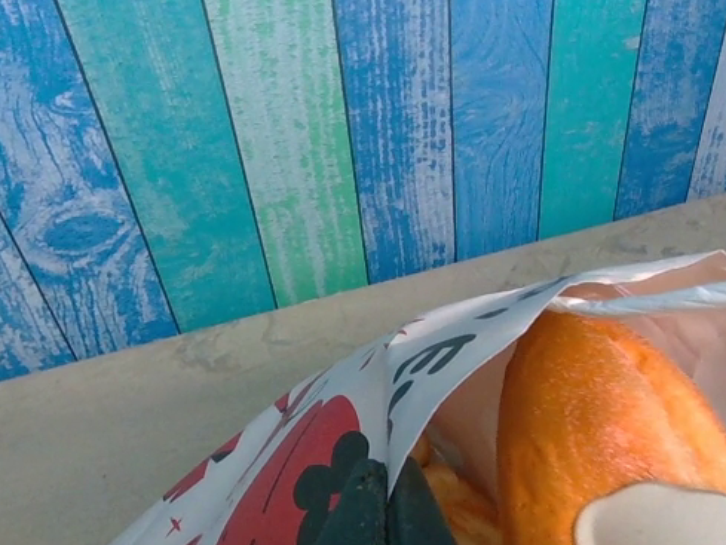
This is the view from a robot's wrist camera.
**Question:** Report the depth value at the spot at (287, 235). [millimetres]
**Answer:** 539 mm

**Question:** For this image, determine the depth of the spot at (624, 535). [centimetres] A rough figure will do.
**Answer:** 11 cm

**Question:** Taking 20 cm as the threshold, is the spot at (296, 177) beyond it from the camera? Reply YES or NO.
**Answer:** YES

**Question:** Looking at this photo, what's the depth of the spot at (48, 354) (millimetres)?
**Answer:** 532 mm

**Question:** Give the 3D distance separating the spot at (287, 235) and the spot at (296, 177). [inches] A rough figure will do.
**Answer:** 2 in

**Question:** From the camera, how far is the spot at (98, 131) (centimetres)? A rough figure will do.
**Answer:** 45 cm

